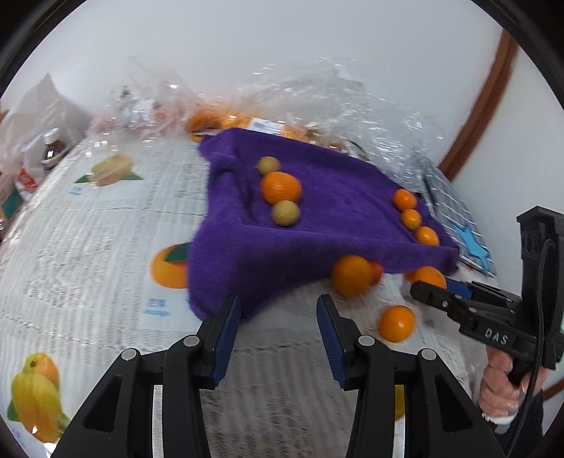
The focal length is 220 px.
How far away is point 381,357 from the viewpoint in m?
0.065

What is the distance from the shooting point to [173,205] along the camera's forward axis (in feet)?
0.596

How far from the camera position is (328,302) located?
0.107 metres

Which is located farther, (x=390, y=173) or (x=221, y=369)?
(x=390, y=173)

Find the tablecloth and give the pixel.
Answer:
(88, 247)

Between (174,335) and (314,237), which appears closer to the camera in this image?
(174,335)

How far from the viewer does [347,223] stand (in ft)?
0.789

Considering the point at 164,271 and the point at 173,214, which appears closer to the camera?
the point at 164,271

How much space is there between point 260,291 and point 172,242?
0.079 meters

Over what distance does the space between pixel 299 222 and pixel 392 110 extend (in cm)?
31.1

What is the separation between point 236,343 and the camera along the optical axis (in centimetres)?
11.9

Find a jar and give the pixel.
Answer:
(53,148)

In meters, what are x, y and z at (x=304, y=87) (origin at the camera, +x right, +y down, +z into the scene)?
(0.052, -0.320, 0.354)

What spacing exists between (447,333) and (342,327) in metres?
0.198

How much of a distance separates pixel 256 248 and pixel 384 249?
0.118 metres

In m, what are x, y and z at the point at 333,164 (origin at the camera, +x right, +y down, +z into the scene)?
(0.091, -0.132, 0.332)

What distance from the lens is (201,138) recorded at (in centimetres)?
28.8

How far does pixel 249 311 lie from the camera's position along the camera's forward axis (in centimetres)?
13.3

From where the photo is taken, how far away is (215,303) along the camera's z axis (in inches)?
4.75
